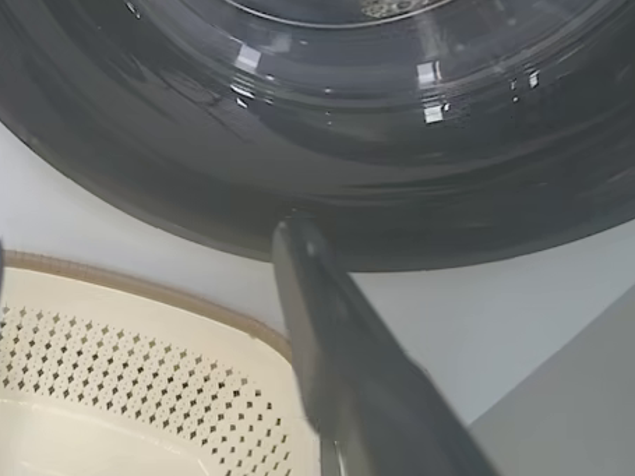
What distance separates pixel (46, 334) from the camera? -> 48.5 centimeters
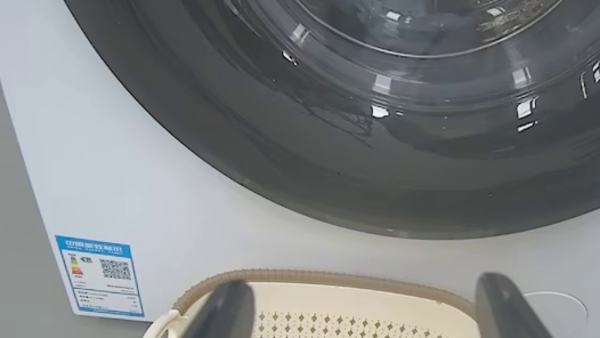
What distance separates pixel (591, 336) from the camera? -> 54.4 centimeters
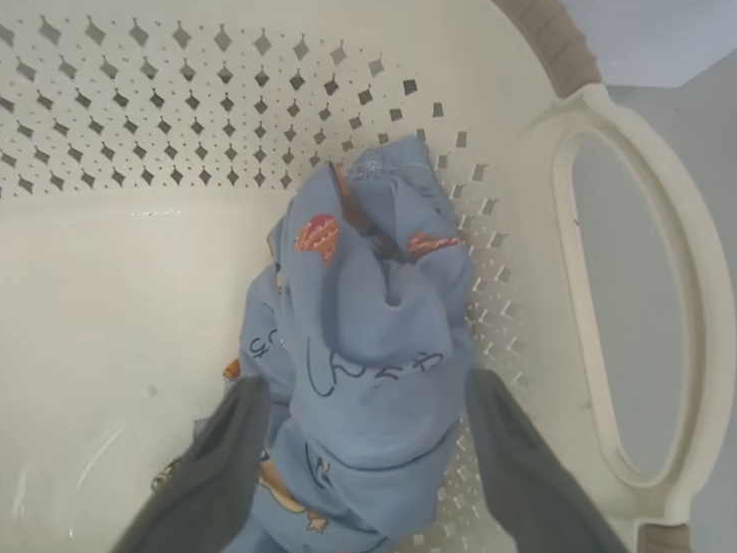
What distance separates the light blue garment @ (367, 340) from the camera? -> 12.3 centimeters
